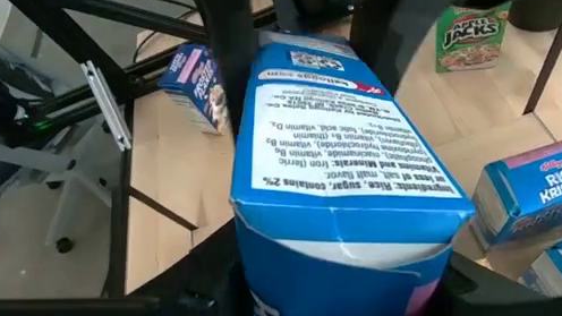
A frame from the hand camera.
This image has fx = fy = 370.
what is distance of the blue cardboard cereal box located at <346, 146> to the camera Answer: around 0.074 meters
Can you tell how far the surface at <524, 25> is from the camera? Answer: around 0.480 meters
What distance separates the surface at <330, 129> from the camera? Answer: around 0.079 meters
what depth is the surface at <425, 275> at Answer: around 0.060 meters
need distance the blue cardboard cereal box located at <346, 146> to the surface at <330, 129> Answer: around 0.007 meters
